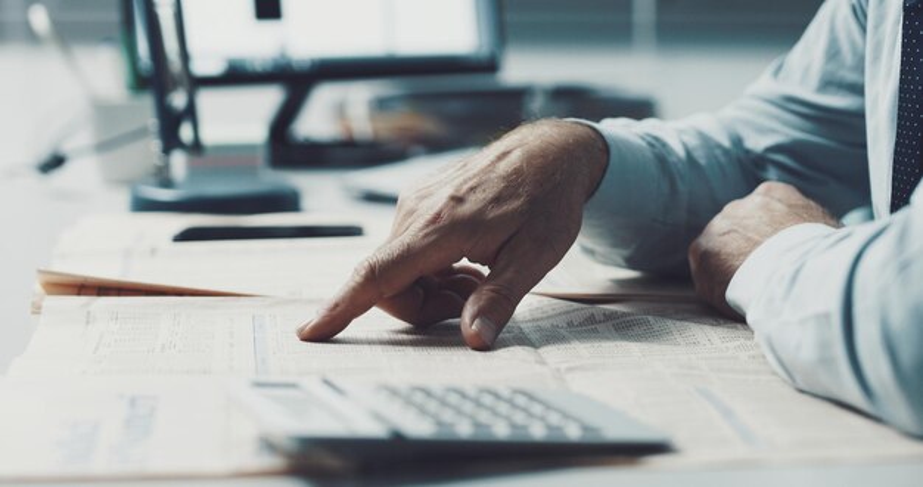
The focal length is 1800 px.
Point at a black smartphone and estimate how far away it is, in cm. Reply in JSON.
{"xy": [264, 232], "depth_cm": 117.9}
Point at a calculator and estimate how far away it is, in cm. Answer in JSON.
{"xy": [435, 424], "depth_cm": 71.5}
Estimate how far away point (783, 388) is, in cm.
80.8
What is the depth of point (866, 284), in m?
0.773
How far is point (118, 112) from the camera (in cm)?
154.8
